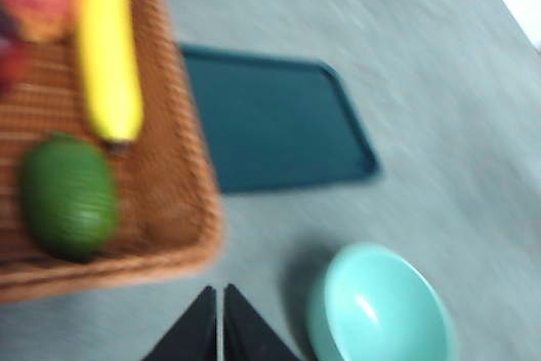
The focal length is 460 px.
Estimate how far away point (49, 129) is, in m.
0.34
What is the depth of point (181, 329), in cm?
9.6
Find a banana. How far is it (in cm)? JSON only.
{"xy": [110, 42], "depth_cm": 35.3}
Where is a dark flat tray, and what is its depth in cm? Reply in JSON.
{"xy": [268, 121], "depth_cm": 47.5}
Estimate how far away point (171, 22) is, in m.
0.48
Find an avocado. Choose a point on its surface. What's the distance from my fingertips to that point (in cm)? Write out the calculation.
Where the fingertips would meet: at (224, 299), depth ≈ 12.3 cm
Avocado: at (70, 196), depth ≈ 27.1 cm
Ahead = object depth − fingertip depth = 27.1 − 12.3 = 14.8 cm
Right of the fingertips ≈ -8.8 cm
Down from the fingertips ≈ -2.4 cm
Distance = √(ahead² + right² + down²) = √(14.8² + (-8.8)² + (-2.4)²) = 17.4 cm
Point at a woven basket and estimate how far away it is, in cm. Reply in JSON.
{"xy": [181, 247], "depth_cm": 29.6}
